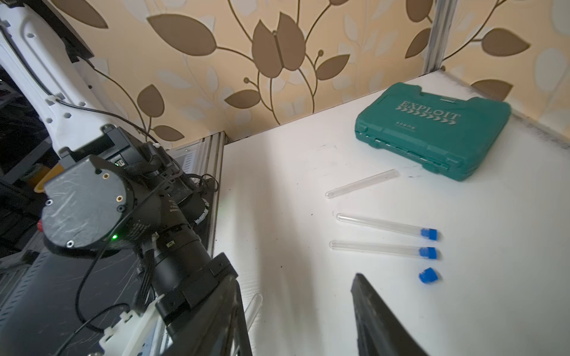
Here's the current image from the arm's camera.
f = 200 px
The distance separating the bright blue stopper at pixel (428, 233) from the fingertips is 321 mm.
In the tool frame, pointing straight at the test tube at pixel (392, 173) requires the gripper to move down.
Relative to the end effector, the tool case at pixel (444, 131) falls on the right.
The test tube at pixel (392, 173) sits 388 mm from the gripper's fingertips.
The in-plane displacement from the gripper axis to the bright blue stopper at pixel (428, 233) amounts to 222 mm right and 136 mm down.
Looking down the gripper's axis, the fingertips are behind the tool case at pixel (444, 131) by 316 mm.
